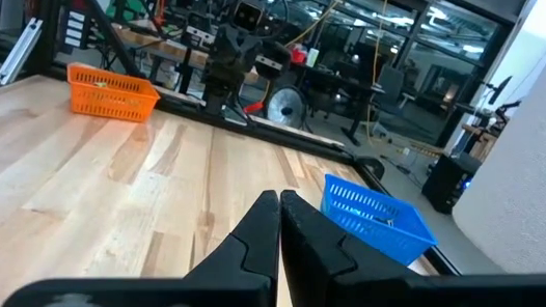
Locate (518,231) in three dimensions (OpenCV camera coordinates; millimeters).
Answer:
(144, 46, 206)

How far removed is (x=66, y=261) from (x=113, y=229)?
2.37 inches

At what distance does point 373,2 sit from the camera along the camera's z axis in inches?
136.54

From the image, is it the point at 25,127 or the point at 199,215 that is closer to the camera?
the point at 199,215

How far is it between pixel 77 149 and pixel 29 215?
15.7 cm

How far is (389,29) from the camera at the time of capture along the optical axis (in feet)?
11.799

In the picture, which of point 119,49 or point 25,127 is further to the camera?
point 119,49

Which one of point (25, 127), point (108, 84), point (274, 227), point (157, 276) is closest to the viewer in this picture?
point (274, 227)

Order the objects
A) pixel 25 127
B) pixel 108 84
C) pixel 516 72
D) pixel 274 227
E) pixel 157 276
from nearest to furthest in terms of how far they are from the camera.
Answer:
pixel 274 227, pixel 157 276, pixel 25 127, pixel 108 84, pixel 516 72

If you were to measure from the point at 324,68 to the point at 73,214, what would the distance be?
329.0 cm

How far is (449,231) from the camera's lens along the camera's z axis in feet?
9.270

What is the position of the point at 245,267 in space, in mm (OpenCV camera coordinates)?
(-5, 20, 61)

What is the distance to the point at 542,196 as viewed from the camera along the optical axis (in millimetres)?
202

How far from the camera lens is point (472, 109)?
3.655 meters

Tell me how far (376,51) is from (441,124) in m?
1.421

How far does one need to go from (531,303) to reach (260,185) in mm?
527

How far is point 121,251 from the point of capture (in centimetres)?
31.9

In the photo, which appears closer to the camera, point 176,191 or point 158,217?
point 158,217

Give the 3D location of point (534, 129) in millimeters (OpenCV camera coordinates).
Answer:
(162, -15, 218)

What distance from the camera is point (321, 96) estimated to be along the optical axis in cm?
352.3

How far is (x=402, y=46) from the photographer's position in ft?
12.074

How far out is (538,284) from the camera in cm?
3.8

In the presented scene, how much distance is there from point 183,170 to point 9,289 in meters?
0.285
